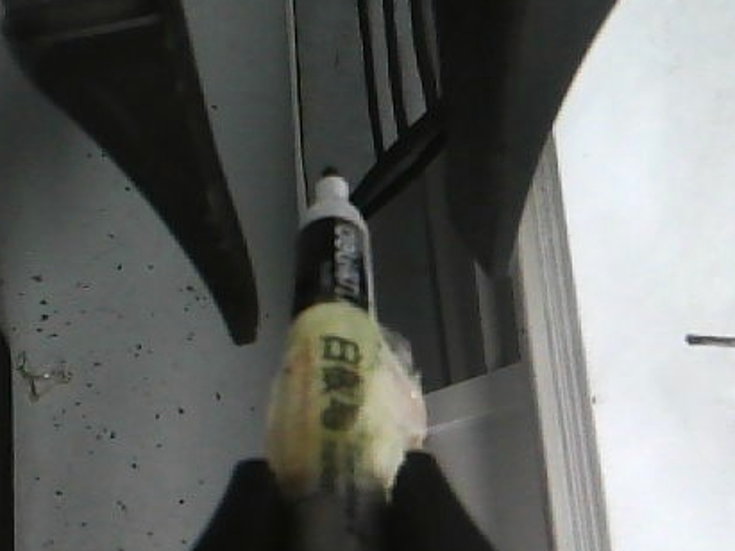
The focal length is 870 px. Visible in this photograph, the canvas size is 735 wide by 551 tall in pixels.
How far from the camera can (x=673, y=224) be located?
29.1 cm

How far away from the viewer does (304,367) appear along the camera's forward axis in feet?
0.438

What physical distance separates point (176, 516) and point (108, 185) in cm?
41.7

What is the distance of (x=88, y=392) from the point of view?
1.021 meters

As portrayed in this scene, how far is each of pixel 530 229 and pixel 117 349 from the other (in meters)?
0.819

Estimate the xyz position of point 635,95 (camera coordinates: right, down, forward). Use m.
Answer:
(0.091, -0.061, 0.305)

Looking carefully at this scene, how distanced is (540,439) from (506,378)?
102 mm

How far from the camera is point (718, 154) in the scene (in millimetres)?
287

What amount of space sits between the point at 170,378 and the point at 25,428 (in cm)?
17.3

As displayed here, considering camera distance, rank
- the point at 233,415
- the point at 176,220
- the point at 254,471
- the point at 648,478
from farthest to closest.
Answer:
1. the point at 233,415
2. the point at 648,478
3. the point at 176,220
4. the point at 254,471

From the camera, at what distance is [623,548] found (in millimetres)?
282

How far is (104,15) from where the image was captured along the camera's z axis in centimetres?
11.1

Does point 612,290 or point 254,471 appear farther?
point 612,290

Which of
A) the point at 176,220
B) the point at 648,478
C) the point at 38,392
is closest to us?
the point at 176,220

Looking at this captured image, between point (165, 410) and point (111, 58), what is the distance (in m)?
0.973

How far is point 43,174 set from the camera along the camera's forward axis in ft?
3.521

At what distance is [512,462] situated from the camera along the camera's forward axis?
1.340 ft

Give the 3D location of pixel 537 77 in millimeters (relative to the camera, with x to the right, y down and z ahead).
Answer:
(27, -31, 140)

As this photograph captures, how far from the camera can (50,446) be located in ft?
3.259

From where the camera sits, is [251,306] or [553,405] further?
[553,405]

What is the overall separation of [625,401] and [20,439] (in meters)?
0.857

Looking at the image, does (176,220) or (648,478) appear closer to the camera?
(176,220)

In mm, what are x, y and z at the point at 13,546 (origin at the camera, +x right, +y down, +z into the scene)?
(-393, 301, 959)
